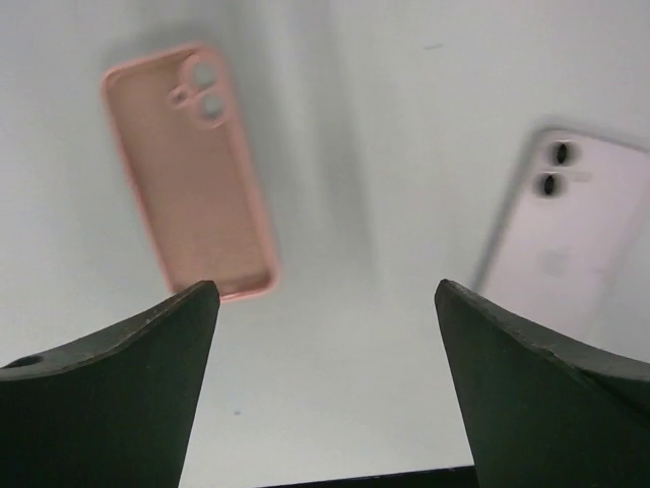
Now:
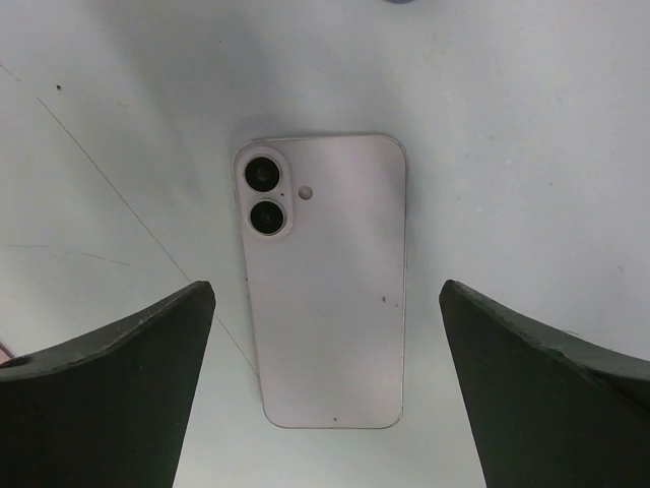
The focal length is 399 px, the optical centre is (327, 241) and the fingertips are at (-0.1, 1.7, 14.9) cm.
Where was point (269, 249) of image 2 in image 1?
[534, 209]
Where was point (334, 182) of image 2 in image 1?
[609, 175]
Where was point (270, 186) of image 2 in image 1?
[561, 164]
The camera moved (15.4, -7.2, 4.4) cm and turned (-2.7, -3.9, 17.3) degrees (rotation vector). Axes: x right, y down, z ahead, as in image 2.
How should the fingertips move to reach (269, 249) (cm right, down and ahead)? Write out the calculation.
Same point in image 1: (534, 209)
Lens distortion: small
Without the rotation = (534, 209) rotated by (2.7, 3.9, -17.3) degrees = (548, 121)
Disparity in x = 548 - 269 = 279 px
Pixels from centre = 548 - 327 = 221 px
Depth = (focal length * move right - pixels from centre * move ahead) / disparity = (399 * 15.4 - 221 * 4.4) / 279 = (6144.6 - 972.4) / 279 = 5172.2 / 279 = 18.5 cm
Right of the camera = (x - centre x) * depth / focal length = (269 - 327) * 18.5 / 399 = -2.7 cm
Down from the camera = (y - centre y) * depth / focal length = (249 - 241) * 18.5 / 399 = 0.4 cm
Offset = (right, down, depth) - fingertips = (-2.7, 0.4, 18.5) - (-0.1, 1.7, 14.9) = (-2.6, -1.3, 3.6) cm
Between the fingers? no
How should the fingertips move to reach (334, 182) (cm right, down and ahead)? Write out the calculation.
Same point in image 1: (609, 175)
Lens distortion: small
Without the rotation = (609, 175) rotated by (2.7, 3.9, -17.3) degrees = (618, 61)
Disparity in x = 618 - 334 = 284 px
Pixels from centre = 618 - 327 = 291 px
Depth = (focal length * move right - pixels from centre * move ahead) / disparity = (399 * 15.4 - 291 * 4.4) / 284 = (6144.6 - 1280.4) / 284 = 4864.2 / 284 = 17.1 cm
Right of the camera = (x - centre x) * depth / focal length = (334 - 327) * 17.1 / 399 = 0.3 cm
Down from the camera = (y - centre y) * depth / focal length = (182 - 241) * 17.1 / 399 = -2.5 cm
Offset = (right, down, depth) - fingertips = (0.3, -2.5, 17.1) - (-0.1, 1.7, 14.9) = (0.4, -4.2, 2.2) cm
Between the fingers? no
